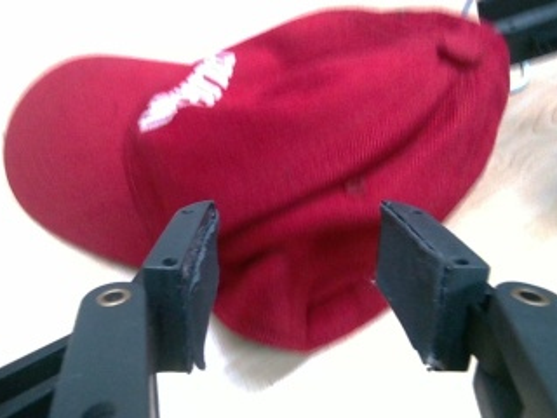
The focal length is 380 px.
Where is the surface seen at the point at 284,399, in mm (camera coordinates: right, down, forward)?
(2, 80, 158)

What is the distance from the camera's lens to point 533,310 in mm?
64

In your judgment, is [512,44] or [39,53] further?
[39,53]

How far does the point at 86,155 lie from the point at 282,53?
11.7cm

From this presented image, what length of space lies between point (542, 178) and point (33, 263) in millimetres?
319

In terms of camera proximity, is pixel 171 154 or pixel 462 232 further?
pixel 462 232

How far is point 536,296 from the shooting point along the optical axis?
6.8 centimetres

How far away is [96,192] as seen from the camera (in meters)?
0.186

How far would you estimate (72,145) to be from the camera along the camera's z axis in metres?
0.197

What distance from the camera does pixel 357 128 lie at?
0.150 metres

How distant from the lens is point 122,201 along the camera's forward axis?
0.599 ft

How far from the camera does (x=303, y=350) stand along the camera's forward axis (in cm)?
17.0

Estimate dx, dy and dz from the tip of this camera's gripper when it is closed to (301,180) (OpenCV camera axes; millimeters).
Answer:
(5, -13, 35)

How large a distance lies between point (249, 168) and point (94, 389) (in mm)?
109

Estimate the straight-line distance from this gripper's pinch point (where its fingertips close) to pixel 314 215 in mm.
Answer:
38

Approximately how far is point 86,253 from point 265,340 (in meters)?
0.099

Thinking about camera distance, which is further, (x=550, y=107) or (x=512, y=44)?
(x=550, y=107)

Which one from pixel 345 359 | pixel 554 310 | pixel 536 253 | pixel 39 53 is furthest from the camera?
pixel 39 53

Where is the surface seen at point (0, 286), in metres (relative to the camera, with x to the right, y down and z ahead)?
(-0.128, 0.036, 0.166)

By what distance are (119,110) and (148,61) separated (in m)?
0.058

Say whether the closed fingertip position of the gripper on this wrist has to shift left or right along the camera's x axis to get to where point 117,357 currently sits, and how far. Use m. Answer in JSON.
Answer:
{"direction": "left", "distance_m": 0.027}

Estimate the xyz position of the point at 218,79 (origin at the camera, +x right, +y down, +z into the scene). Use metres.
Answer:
(-0.032, -0.068, 0.197)

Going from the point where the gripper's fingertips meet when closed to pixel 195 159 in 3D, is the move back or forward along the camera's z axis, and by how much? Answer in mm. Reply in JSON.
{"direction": "forward", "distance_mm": 39}

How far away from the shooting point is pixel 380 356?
17.6cm

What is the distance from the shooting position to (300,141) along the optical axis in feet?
0.486

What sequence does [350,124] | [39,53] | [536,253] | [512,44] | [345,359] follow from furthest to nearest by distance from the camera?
[39,53] > [536,253] > [512,44] > [345,359] > [350,124]
